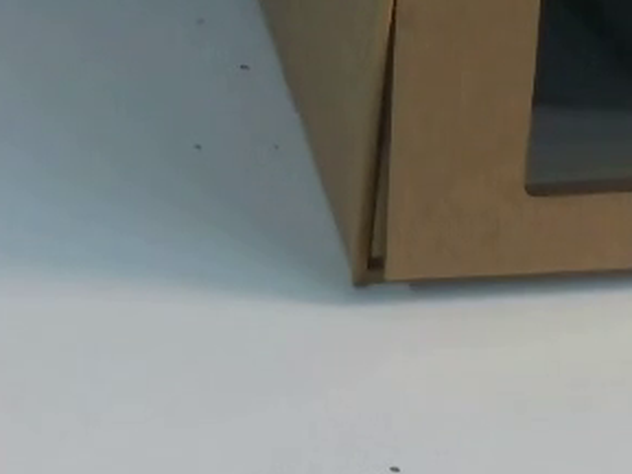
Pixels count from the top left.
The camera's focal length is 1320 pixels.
From the camera's viewpoint, the farther of point <316, 232> and point <342, 468> is point <316, 232>.
The range from the camera to point <44, 357> is 17.4 inches.
Looking through the camera, point <617, 418> is about 17.0 inches away.
